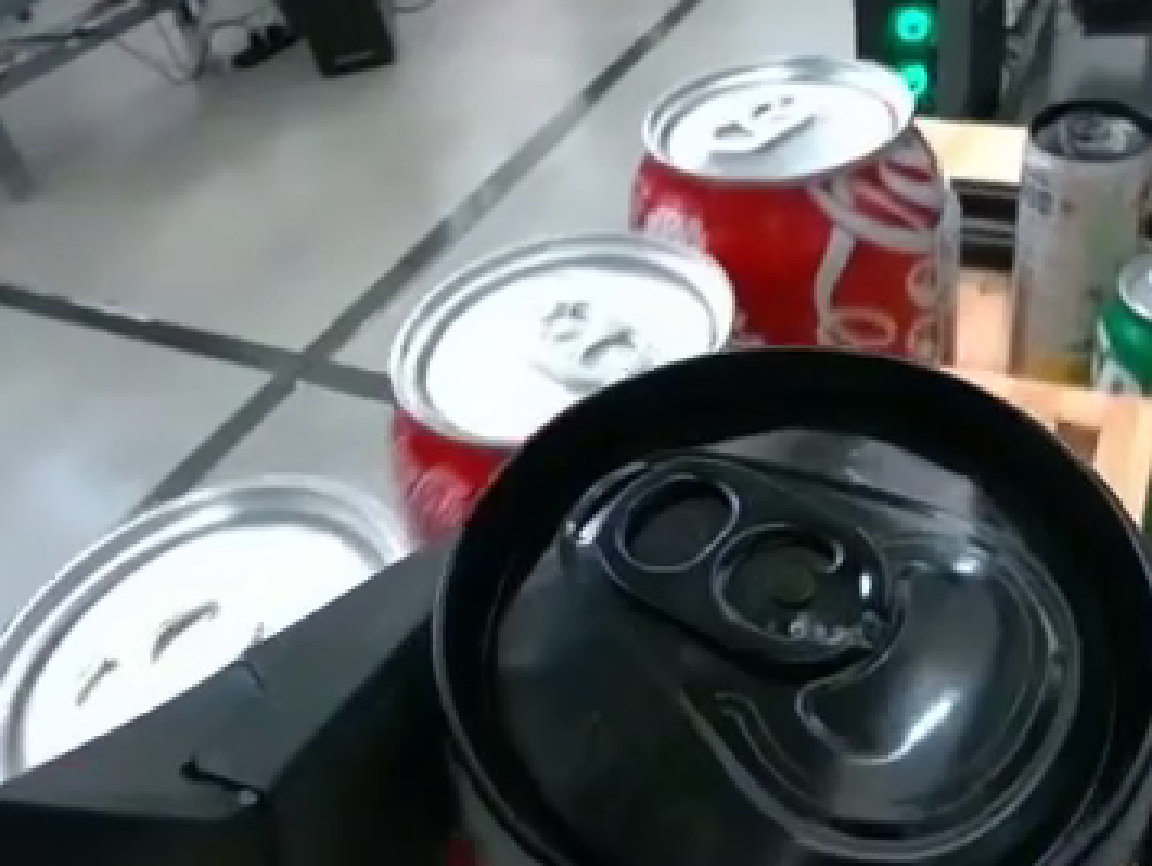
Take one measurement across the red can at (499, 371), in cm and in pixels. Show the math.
Physical size ≈ 5.5 cm
Opposite edges: (395, 444), (679, 247)
Apparent size = √((679 - 395)² + (444 - 247)²) = 346 px
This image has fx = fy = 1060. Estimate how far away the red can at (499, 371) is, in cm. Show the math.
Depth = focal length · physical size / apparent size = 1060 · 5.5 / 346 = 16.8 cm
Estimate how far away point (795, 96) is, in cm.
21.1
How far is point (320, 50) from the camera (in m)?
3.30
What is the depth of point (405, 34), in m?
3.43
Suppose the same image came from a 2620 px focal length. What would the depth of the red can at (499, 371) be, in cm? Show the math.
Depth = focal length · physical size / apparent size = 2620 · 5.5 / 346 = 41.6 cm
